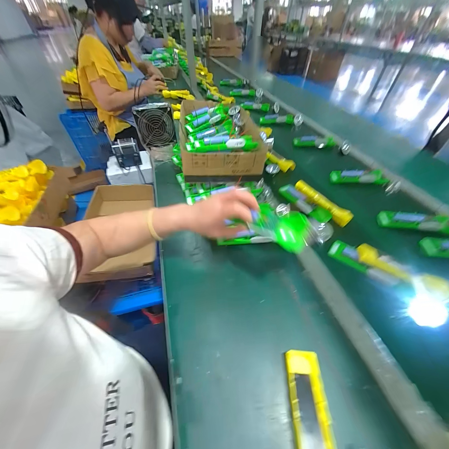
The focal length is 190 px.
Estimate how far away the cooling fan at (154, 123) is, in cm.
66.5
